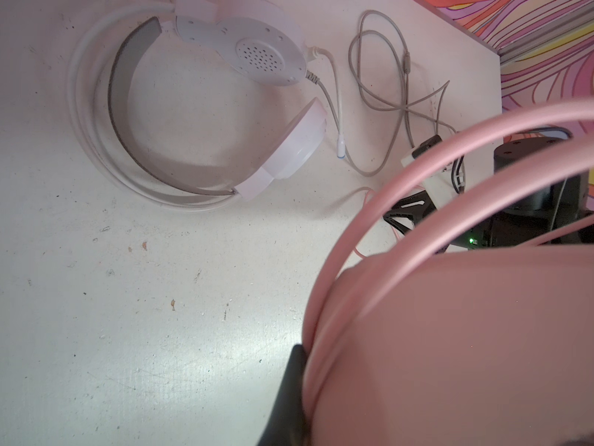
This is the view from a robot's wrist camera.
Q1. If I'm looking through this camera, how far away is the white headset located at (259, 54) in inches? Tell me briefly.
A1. I'd estimate 10.1 inches.

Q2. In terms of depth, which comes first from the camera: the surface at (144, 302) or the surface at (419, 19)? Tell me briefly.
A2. The surface at (144, 302) sits closer.

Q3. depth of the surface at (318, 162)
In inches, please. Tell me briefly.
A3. 14.0 inches from the camera.

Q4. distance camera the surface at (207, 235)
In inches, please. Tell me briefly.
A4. Somewhere near 11.3 inches.

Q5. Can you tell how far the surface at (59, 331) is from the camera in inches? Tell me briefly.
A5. Looks like 9.0 inches.

